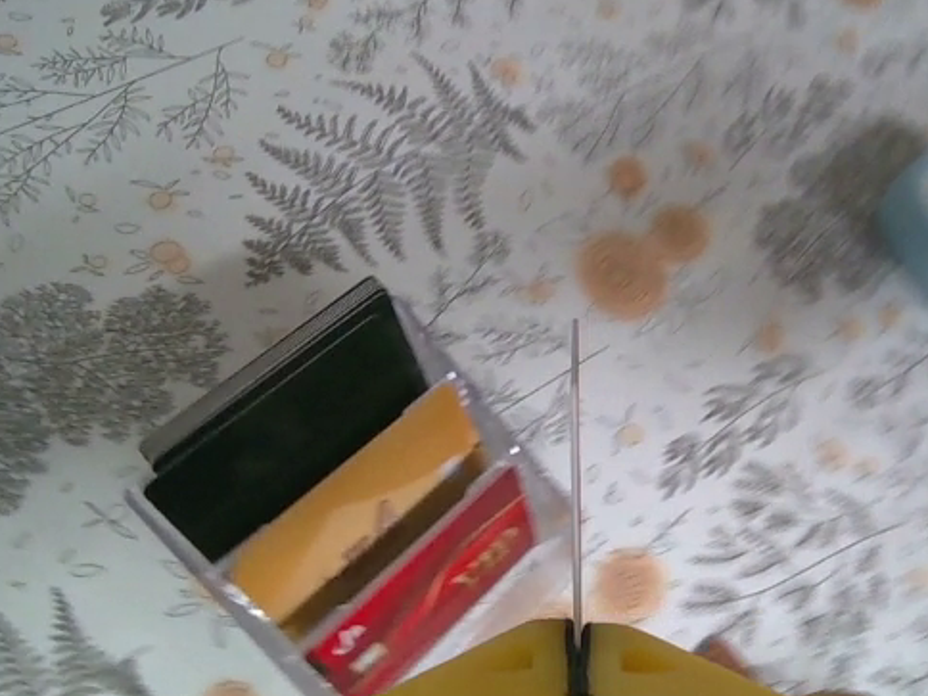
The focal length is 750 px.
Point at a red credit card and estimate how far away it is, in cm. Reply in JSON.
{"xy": [395, 622], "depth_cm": 24.5}
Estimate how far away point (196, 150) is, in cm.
31.9
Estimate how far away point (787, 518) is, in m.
0.334
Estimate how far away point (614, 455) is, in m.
0.323
